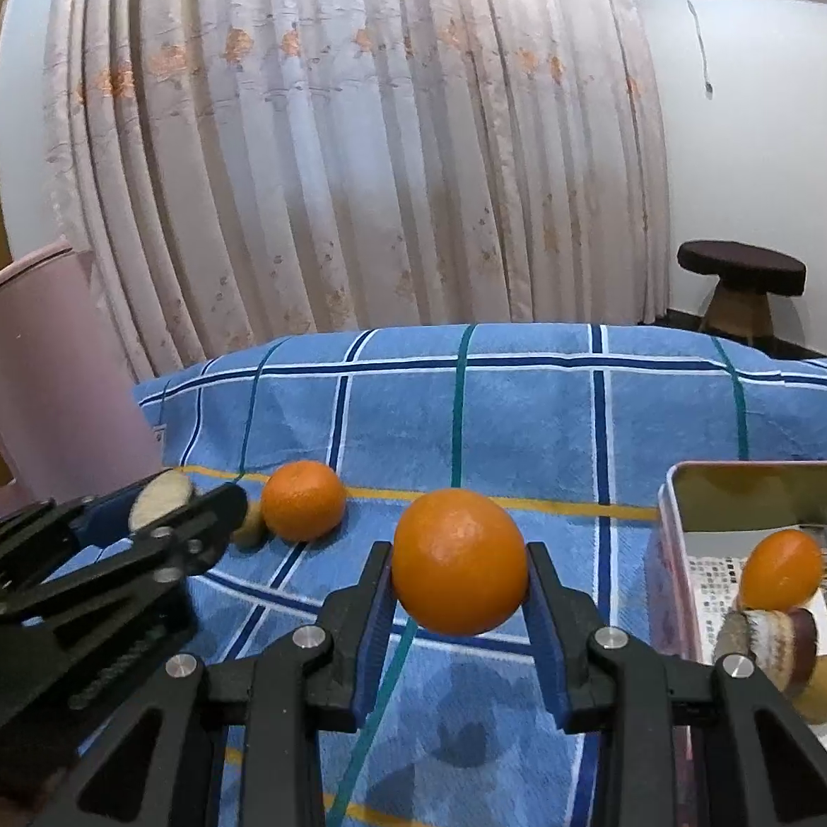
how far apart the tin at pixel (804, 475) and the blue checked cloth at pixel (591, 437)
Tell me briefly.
roughly 4.4 inches
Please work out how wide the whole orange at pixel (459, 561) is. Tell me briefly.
1.3 inches wide.
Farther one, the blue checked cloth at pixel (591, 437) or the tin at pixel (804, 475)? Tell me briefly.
The blue checked cloth.
